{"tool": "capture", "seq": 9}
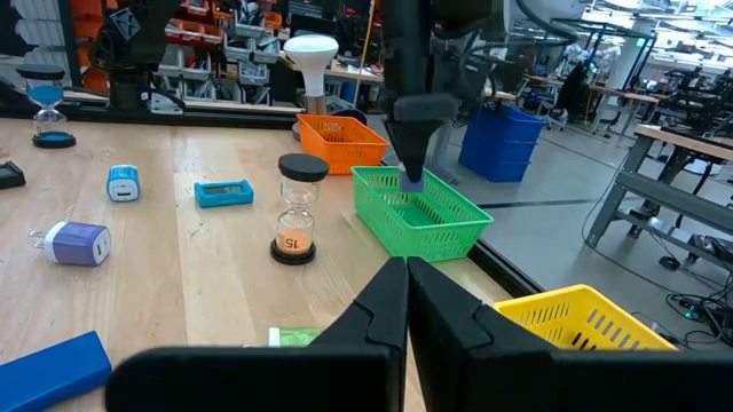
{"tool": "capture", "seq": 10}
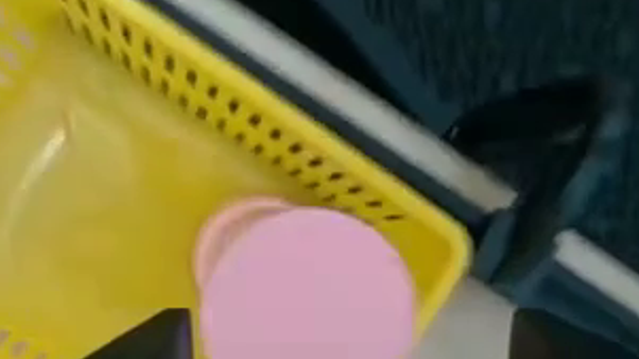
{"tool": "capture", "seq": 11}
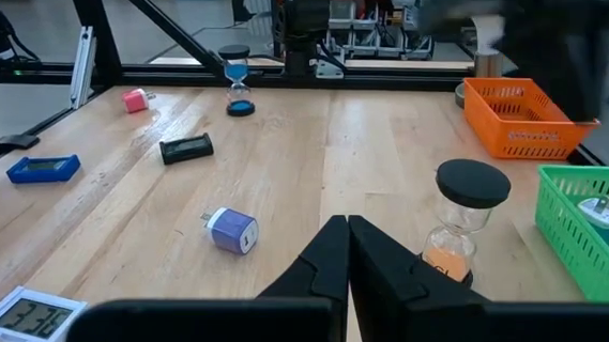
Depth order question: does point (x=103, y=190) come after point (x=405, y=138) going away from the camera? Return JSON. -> {"result": false}
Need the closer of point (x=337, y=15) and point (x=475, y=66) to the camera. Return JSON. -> {"result": "point (x=475, y=66)"}
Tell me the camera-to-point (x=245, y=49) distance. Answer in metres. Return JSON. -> {"result_m": 0.54}
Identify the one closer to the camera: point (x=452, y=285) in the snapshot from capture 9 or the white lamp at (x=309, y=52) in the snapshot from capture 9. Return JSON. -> {"result": "point (x=452, y=285) in the snapshot from capture 9"}
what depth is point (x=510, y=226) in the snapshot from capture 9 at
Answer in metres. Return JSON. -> {"result_m": 2.77}
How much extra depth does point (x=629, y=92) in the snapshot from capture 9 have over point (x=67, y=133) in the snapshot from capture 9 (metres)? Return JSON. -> {"result_m": 4.04}
